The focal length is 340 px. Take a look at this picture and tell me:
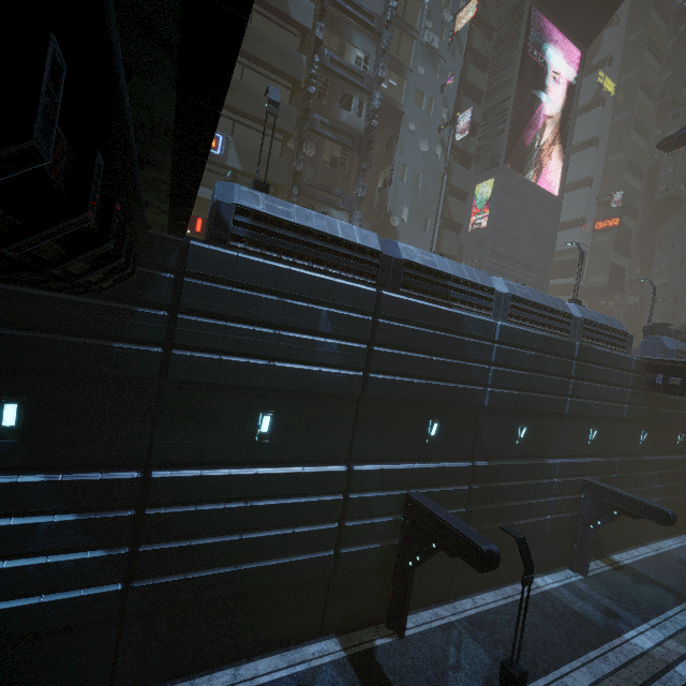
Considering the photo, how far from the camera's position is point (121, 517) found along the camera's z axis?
27.7ft

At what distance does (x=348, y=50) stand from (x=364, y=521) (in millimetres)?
29123

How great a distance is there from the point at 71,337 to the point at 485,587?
18.5 metres

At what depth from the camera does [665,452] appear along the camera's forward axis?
2334 cm

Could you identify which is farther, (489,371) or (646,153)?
(646,153)

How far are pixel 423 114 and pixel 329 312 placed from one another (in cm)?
2470

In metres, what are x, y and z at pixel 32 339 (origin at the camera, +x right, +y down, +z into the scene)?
(-6.71, -0.08, 7.42)

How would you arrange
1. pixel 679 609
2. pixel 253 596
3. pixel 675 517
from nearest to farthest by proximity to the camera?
pixel 253 596 → pixel 675 517 → pixel 679 609

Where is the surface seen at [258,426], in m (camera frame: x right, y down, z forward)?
(-2.47, 2.44, 10.09)

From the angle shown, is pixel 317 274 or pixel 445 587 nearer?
pixel 317 274

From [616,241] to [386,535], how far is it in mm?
57353

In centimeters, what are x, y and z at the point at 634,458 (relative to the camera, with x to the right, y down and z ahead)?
(1780, 705, 2098)

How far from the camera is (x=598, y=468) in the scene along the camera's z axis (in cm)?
1897

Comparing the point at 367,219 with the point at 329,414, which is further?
the point at 367,219

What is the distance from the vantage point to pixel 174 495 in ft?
29.4

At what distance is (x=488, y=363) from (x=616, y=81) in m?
64.8

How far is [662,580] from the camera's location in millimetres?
18781

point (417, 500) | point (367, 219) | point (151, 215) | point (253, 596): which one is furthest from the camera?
point (367, 219)

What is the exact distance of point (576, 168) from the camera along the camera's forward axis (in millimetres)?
52000

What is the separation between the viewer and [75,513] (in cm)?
808

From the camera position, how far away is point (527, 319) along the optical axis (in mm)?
16266

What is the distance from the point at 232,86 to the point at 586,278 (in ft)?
177

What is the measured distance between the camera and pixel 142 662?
9.11 m
